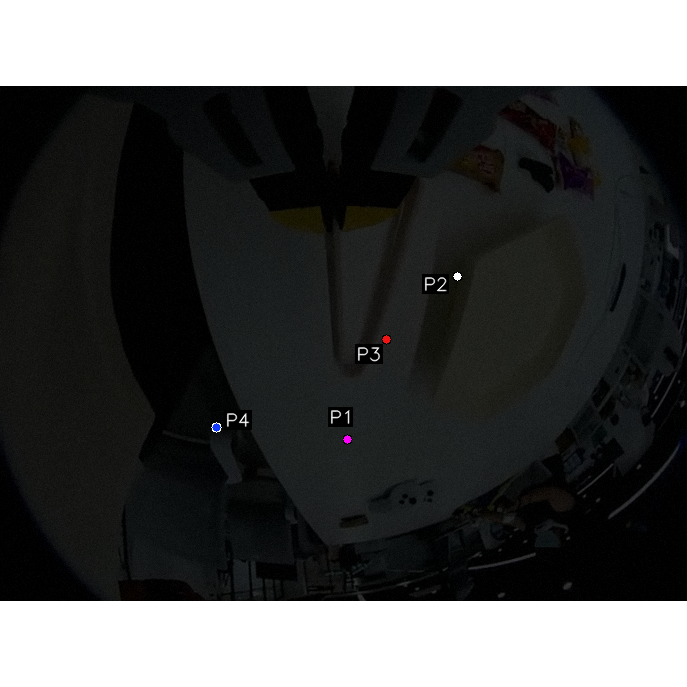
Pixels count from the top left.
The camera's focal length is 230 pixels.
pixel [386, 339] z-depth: 17.0 centimetres
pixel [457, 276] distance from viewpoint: 14.7 centimetres
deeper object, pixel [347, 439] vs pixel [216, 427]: Pixel [216, 427]
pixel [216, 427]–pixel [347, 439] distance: 36.1 centimetres
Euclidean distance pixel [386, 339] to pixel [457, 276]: 7.3 centimetres
